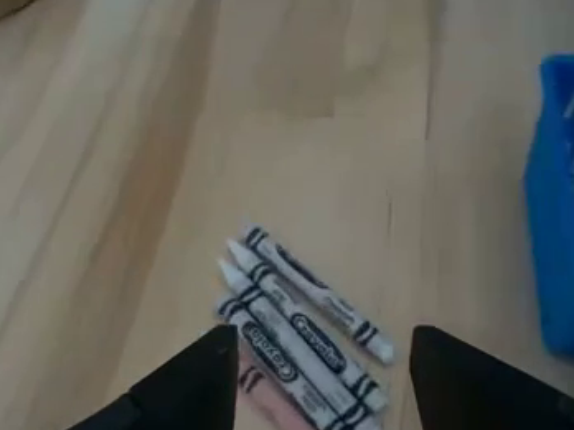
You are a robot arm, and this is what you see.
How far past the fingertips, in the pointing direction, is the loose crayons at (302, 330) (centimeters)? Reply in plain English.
Measured along the approach axis, the fingertips are short of the loose crayons at (302, 330) by 8.7 cm.
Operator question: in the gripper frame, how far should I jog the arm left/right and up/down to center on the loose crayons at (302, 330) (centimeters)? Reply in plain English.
To line the gripper up with the loose crayons at (302, 330) in its own frame, it should move 0.2 cm to the left and 4.0 cm down.
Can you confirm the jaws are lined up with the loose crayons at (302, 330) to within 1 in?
nope
